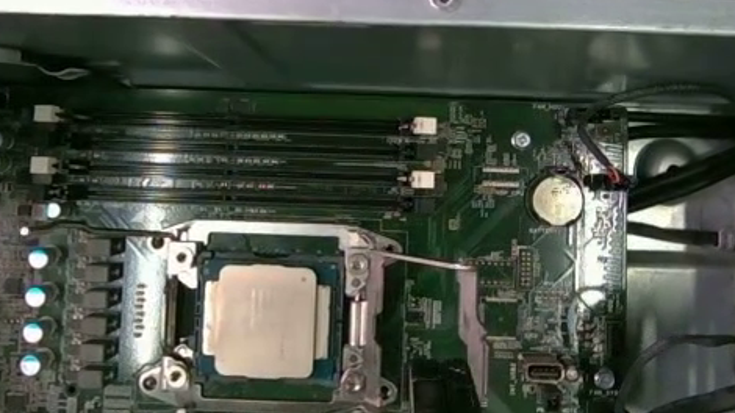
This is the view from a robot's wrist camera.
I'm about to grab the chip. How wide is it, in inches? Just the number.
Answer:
1.7
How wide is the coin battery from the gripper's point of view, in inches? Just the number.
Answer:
0.9
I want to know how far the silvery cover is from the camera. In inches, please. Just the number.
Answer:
9.5
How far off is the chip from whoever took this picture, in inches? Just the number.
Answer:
9.4
